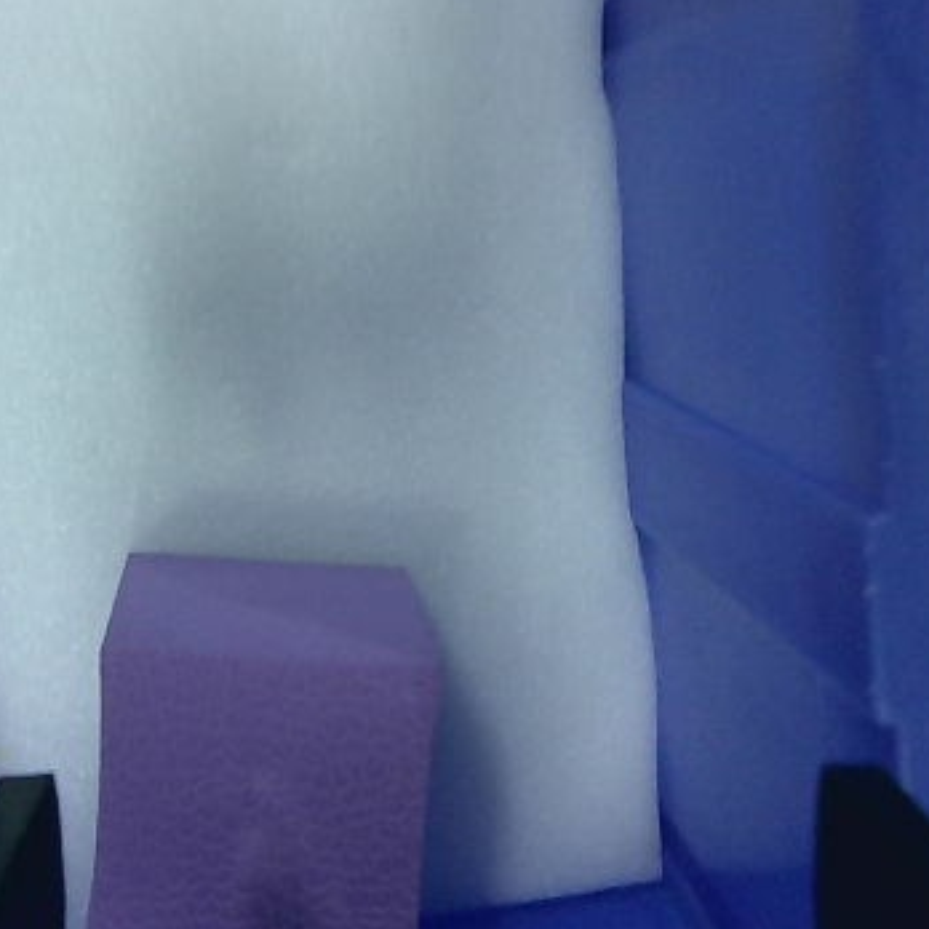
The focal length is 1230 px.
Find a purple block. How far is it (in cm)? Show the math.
Position in the image: (260, 802)
Endpoints: (102, 760), (427, 778)
Apparent size = sqrt((427 - 102)^2 + (778 - 760)^2) = 325 px
True size ≈ 5.7 cm
Distance from the camera = focal length * true size / apparent size = 1230 * 5.7 / 325 = 21.6 cm
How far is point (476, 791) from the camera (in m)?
0.277
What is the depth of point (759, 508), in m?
0.204
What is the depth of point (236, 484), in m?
0.266
